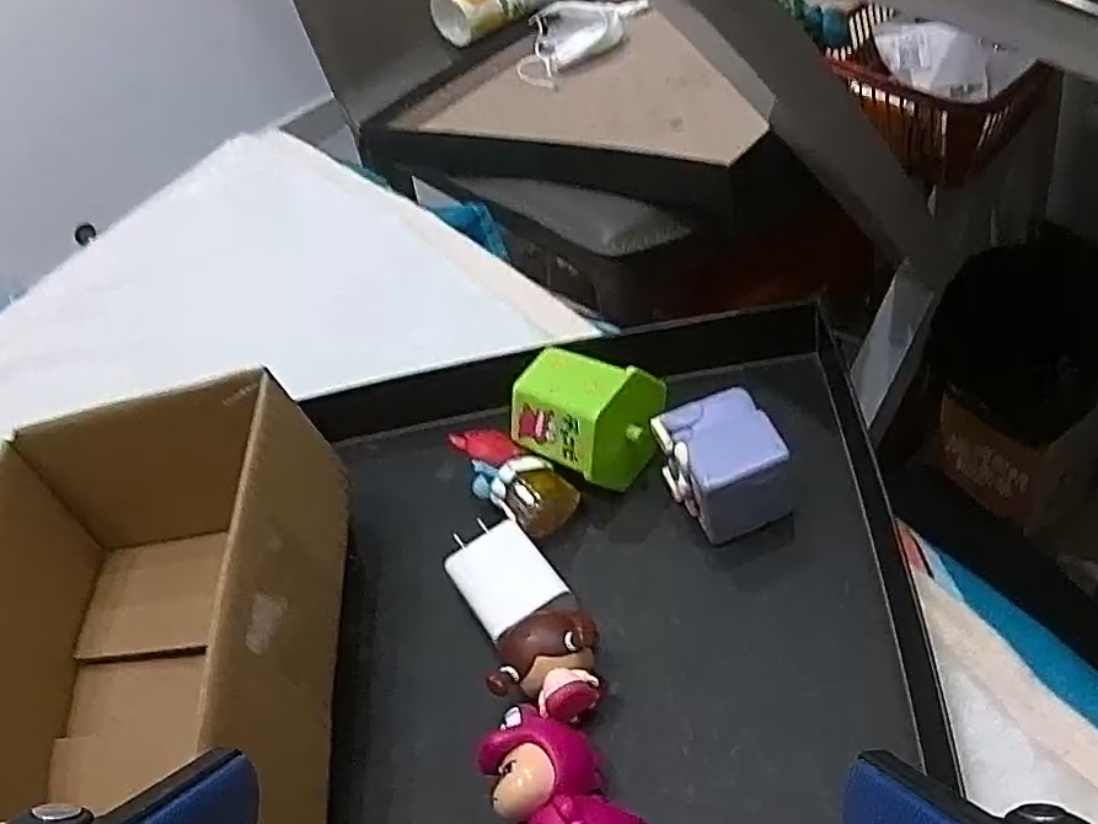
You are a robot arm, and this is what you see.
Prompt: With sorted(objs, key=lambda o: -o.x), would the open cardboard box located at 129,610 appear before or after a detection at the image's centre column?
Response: after

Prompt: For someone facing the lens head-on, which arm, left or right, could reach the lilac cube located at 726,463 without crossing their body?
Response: left

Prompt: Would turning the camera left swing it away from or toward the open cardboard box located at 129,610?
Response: toward

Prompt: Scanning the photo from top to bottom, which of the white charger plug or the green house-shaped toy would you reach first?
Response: the green house-shaped toy

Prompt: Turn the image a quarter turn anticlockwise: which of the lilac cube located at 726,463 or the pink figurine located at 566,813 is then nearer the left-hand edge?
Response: the lilac cube

